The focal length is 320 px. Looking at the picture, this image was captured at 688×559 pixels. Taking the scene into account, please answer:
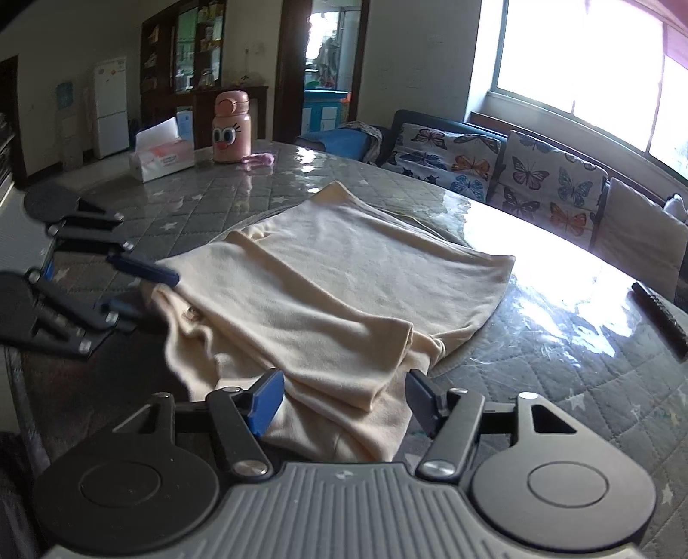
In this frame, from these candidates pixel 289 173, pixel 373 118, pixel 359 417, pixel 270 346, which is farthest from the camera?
pixel 373 118

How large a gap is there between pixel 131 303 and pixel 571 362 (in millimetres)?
413

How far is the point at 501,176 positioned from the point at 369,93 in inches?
43.95

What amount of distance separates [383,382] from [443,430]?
11.6 cm

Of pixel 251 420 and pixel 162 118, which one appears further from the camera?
pixel 162 118

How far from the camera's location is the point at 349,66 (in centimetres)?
342.6

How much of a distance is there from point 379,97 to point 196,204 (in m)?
1.983

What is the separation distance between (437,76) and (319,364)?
2.105 m

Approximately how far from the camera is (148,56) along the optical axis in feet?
9.844

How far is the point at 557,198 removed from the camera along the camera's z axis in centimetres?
132.7

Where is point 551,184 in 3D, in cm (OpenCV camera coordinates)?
(108.5, -59.2, 132.9)

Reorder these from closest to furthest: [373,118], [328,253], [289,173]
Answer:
[328,253] < [289,173] < [373,118]

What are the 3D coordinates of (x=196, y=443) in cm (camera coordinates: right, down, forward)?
(-8.0, 7.9, 14.8)

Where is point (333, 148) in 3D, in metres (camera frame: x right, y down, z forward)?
(-0.049, -0.746, 1.478)

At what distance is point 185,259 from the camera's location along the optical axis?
0.875 ft

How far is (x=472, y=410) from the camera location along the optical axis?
8.0 cm

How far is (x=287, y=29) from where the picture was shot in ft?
6.412

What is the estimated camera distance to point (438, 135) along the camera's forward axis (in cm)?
159.7

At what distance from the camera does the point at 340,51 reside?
10.917 ft

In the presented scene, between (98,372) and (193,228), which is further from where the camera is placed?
(193,228)

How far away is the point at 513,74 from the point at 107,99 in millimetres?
4680

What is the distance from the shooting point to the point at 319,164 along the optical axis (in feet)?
2.002
